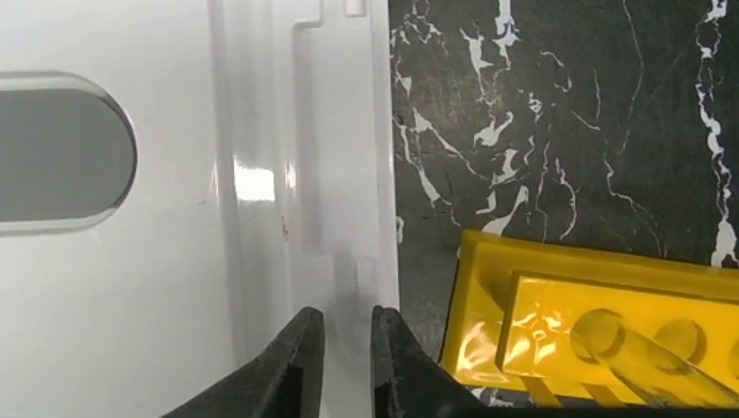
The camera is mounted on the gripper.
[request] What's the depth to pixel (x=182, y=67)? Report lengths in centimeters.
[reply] 15.1
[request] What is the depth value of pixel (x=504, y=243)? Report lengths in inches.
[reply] 12.3
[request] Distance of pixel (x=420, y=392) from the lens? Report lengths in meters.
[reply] 0.090
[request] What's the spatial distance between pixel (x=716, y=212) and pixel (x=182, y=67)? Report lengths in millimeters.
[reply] 283
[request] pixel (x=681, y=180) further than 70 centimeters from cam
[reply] no
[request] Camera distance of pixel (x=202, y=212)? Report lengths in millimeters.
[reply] 153
